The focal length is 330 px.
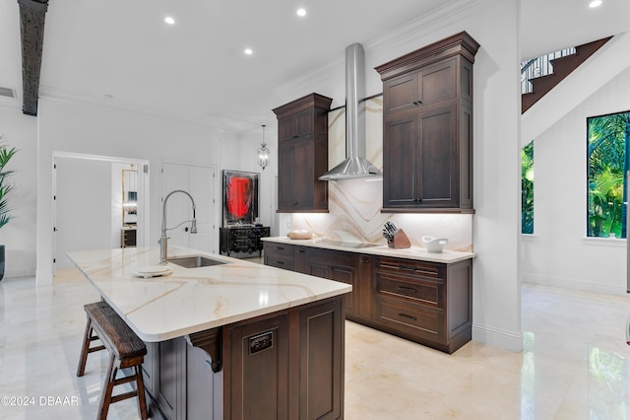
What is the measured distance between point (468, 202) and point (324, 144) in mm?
2149

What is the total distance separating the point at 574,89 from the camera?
186 inches

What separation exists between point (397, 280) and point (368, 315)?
22.4 inches

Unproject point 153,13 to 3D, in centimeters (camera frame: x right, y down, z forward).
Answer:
(-168, -204, 345)

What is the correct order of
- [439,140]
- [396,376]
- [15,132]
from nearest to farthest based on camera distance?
1. [396,376]
2. [439,140]
3. [15,132]

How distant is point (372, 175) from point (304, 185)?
3.79 feet

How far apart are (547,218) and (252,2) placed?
5426 millimetres

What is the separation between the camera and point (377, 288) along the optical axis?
11.3ft

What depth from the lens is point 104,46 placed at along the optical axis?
4.13 m

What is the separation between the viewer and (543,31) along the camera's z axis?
3.80 m

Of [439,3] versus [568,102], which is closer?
[439,3]

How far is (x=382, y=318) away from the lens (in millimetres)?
3410

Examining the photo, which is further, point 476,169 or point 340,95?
point 340,95

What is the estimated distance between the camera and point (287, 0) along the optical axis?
3262mm

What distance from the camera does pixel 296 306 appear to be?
1.65 m

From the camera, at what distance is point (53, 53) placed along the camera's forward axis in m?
4.29

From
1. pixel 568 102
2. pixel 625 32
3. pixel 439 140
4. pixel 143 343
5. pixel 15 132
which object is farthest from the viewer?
pixel 15 132

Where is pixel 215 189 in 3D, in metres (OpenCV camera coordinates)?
(-2.23, -0.45, 7.40)

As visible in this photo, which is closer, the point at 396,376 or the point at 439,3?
the point at 396,376

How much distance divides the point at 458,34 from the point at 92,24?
3821 millimetres

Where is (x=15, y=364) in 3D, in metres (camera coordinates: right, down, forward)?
(-2.49, 1.28, 2.76)

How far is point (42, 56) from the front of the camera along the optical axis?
4.37 m

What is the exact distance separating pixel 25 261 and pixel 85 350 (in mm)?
5182
